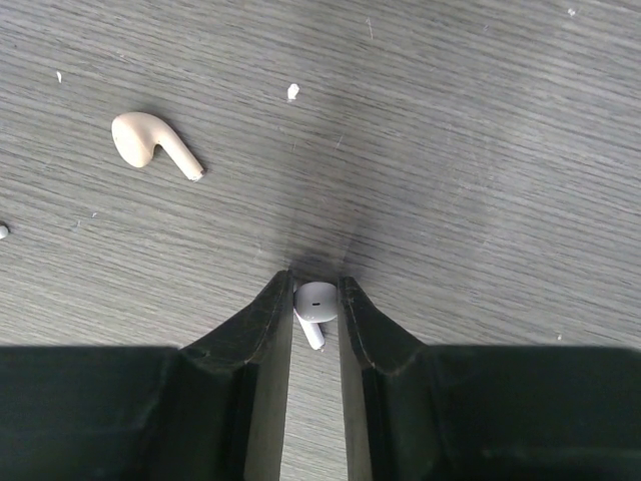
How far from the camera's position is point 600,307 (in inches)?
5.60

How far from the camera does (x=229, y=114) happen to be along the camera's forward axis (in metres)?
0.13

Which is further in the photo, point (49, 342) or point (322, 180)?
point (49, 342)

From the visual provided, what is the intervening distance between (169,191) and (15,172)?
0.06 meters

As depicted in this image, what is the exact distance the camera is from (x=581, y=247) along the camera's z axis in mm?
134

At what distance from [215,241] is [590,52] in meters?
0.14

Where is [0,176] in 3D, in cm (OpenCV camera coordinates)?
(-12.4, -2.4, 14.9)

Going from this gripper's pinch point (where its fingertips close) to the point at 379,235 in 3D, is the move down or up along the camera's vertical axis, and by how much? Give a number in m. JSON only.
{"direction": "up", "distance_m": 0.019}

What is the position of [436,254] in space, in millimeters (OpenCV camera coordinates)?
(41, 5, 141)

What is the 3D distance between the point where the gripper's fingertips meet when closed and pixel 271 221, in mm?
30

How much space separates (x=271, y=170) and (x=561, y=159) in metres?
0.09

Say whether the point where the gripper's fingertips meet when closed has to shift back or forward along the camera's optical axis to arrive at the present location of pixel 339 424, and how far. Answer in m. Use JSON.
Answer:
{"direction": "forward", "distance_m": 0.033}

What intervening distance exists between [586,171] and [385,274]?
2.90 inches

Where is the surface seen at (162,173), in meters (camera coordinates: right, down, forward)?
(-0.057, -0.024, 0.141)

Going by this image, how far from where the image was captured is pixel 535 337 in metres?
0.15

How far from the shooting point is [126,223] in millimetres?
151

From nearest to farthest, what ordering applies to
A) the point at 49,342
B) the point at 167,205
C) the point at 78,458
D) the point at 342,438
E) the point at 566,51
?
the point at 78,458 → the point at 342,438 → the point at 566,51 → the point at 167,205 → the point at 49,342

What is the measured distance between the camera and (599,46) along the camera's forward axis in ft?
0.36

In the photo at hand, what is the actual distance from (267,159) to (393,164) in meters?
0.04

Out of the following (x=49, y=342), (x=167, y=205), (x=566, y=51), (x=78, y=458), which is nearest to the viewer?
(x=78, y=458)

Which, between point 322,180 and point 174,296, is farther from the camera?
point 174,296

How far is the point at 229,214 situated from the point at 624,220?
135mm

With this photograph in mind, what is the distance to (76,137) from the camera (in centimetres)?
13.9

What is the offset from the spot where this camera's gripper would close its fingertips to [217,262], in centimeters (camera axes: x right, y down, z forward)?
(-3.8, -0.9, 0.4)

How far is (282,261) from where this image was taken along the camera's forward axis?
150mm

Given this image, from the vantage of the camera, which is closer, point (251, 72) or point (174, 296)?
point (251, 72)

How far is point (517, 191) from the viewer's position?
129 millimetres
